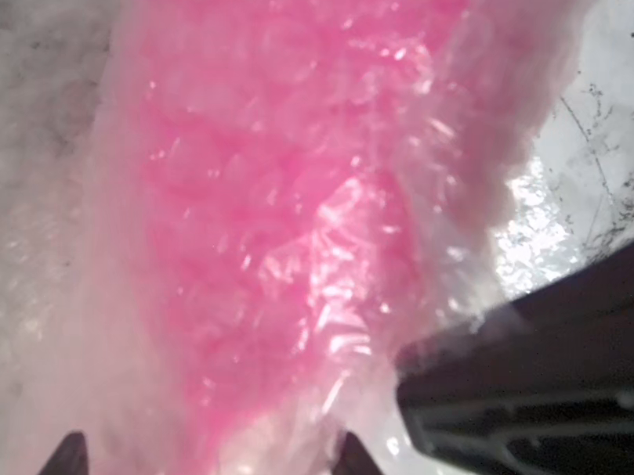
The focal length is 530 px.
Q1. By what amount is point (564, 214) deeper than point (21, 23)?
A1. about 4.9 inches

Q2. Does point (77, 453) lie farther from the camera than point (61, 70)? True or false?
A2. false

Q3. Please identify which of point (588, 171) and point (87, 13) is nearest the camera.
A3. point (87, 13)

